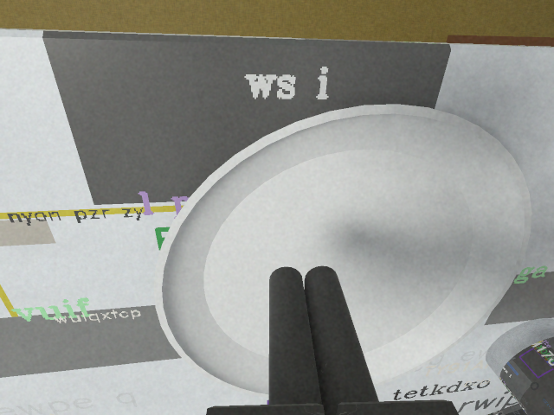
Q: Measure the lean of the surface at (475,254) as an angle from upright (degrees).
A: 66°
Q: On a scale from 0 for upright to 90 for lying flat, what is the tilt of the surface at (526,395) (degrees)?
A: 0°
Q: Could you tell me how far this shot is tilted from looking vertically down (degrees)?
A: 31°
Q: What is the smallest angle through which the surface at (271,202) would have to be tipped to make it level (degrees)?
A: 0°
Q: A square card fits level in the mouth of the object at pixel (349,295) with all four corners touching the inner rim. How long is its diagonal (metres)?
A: 0.186 m
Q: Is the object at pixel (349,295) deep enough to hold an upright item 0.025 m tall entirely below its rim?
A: no
